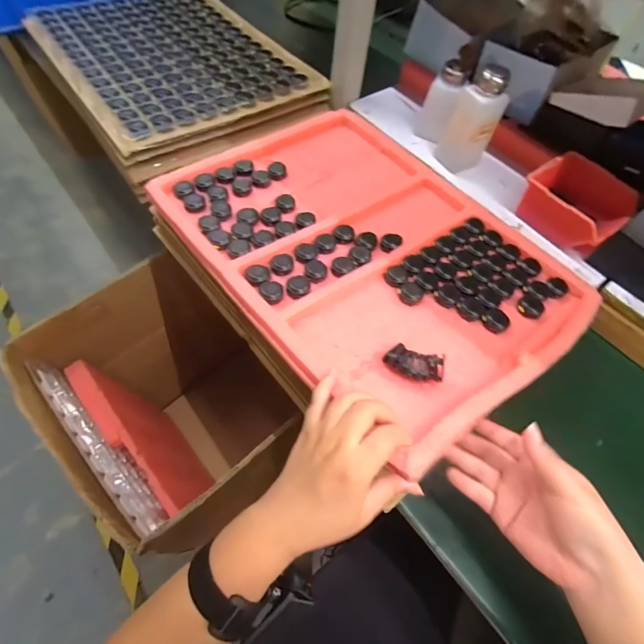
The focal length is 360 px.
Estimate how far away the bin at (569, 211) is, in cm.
50.4
